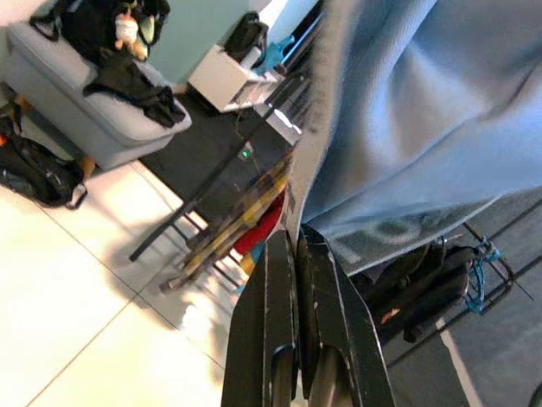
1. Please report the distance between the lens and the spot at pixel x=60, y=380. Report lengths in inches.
31.5 inches
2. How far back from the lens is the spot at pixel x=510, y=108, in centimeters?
9.4 centimeters
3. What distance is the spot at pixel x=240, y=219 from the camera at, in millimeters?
1057 millimeters
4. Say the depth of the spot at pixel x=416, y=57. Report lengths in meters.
0.100 meters
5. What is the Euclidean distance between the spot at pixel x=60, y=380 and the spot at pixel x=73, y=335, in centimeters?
10.3 centimeters
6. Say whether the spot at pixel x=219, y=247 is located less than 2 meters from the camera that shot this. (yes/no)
yes
